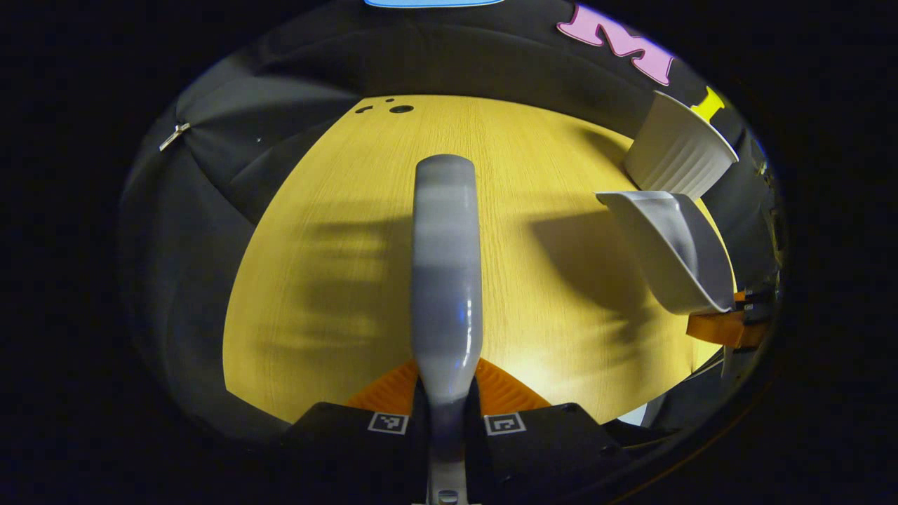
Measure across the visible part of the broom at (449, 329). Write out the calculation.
Real size ≈ 3.3 cm
Edge pixels: (412, 329), (482, 329)
Apparent size = 482 − 412 = 70 px
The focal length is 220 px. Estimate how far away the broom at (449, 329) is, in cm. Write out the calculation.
Distance = focal length × real size ÷ apparent size = 220 × 3.3 ÷ 70 = 10.4 cm
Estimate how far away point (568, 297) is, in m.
0.21
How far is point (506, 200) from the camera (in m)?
0.27
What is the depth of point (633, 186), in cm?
31.2
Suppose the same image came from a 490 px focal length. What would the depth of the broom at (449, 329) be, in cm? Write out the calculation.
Distance = focal length × real size ÷ apparent size = 490 × 3.3 ÷ 70 = 23.1 cm
